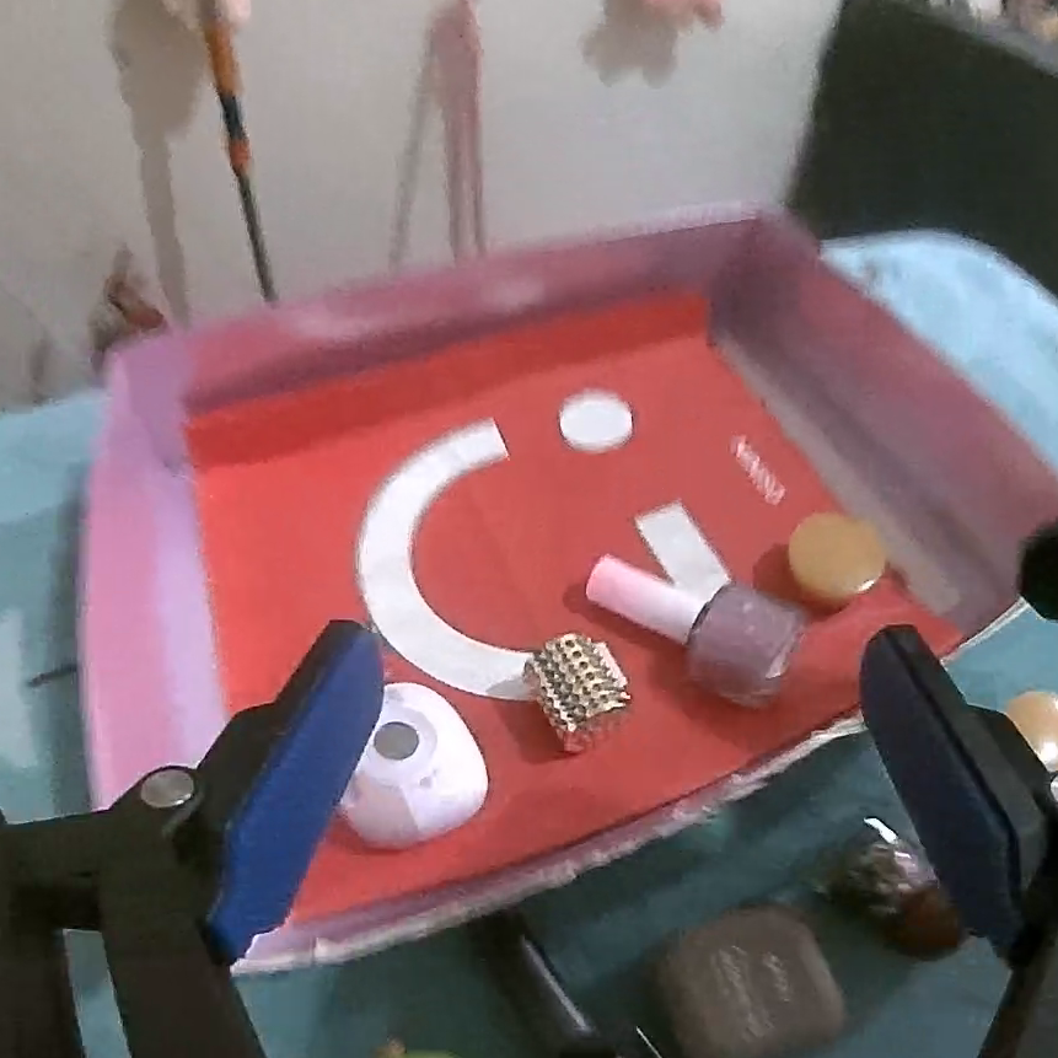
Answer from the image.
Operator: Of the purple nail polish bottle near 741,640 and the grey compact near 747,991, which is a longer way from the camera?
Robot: the purple nail polish bottle
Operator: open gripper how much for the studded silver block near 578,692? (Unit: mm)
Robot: 28 millimeters
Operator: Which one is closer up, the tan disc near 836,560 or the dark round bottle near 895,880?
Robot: the dark round bottle
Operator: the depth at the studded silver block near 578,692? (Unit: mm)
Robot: 222 millimeters
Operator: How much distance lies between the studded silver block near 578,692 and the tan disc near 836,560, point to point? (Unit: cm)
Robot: 11.1 centimeters
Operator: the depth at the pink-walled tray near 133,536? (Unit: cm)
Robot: 23.0 centimeters
